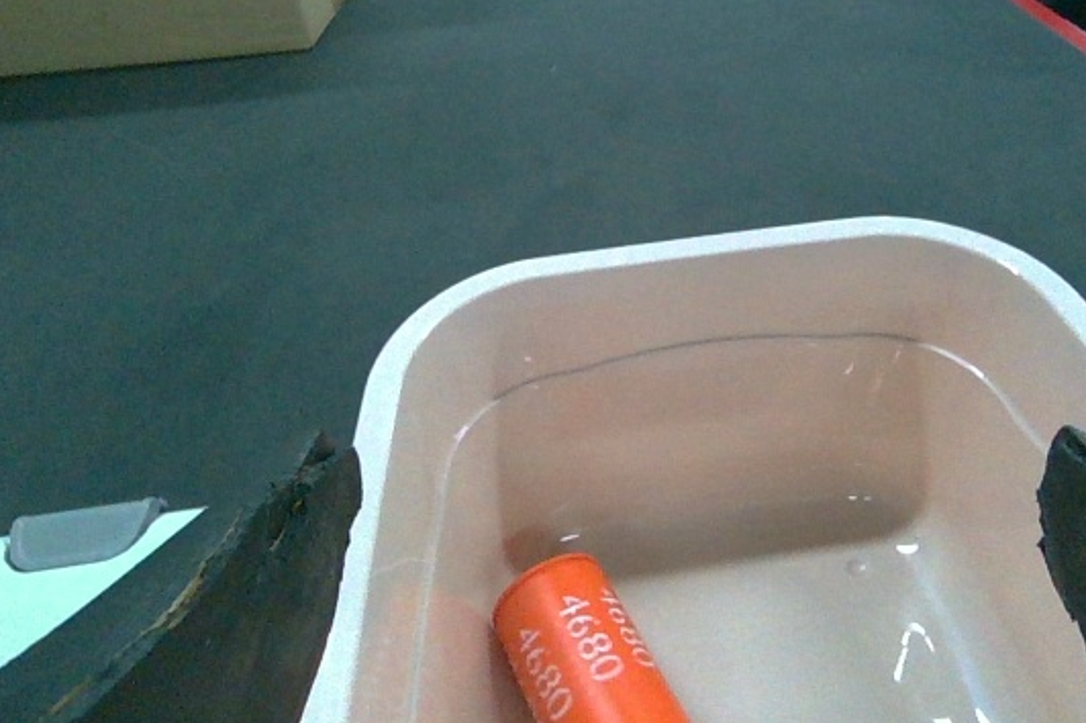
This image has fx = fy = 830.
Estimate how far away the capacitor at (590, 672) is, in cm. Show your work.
Real size ≈ 4.5 cm
Edges: (530, 708), (643, 642)
Size in pixels = sqrt((643 - 530)^2 + (708 - 642)^2) = 131 px
Depth = focal length * real size / size in pixels = 830 * 4.5 / 131 = 28.5 cm
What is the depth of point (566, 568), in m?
0.31
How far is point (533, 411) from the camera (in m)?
0.33
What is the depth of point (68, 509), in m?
0.43
